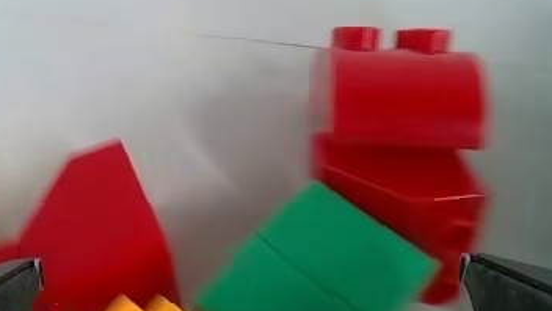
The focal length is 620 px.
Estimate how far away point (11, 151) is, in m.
0.163
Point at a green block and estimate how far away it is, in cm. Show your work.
Pixel: (330, 239)
Endpoints: (285, 207), (412, 299)
Size in the image = √((412 - 285)² + (299 - 207)²) = 157 px
Real size ≈ 3.0 cm
Depth = focal length × real size / size in the image = 620 × 3.0 / 157 = 11.8 cm
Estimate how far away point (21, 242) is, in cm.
12.4
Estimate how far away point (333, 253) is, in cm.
11.7
